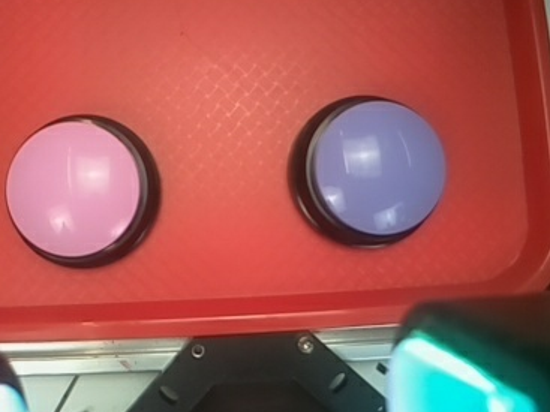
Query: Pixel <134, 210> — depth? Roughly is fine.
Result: 27 centimeters
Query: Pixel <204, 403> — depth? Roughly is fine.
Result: 26 centimeters
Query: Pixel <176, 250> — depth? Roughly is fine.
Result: 29 centimeters
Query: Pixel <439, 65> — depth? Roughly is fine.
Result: 32 centimeters
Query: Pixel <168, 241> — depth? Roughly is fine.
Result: 29 centimeters
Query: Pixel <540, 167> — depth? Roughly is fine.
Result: 32 centimeters
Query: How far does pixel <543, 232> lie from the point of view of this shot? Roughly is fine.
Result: 32 centimeters
